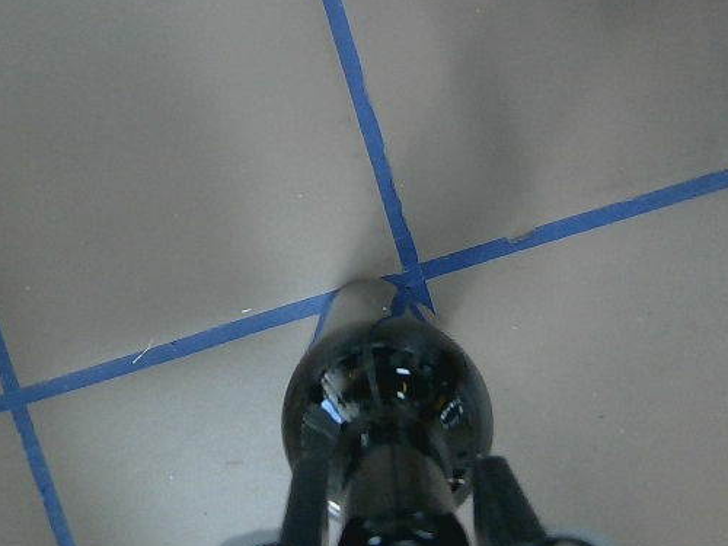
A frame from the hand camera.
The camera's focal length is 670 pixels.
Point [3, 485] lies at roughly 39.6 cm from the camera.
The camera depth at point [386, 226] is 37.1 cm.
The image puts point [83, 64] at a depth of 36.4 cm.
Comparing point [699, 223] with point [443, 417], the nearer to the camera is point [443, 417].
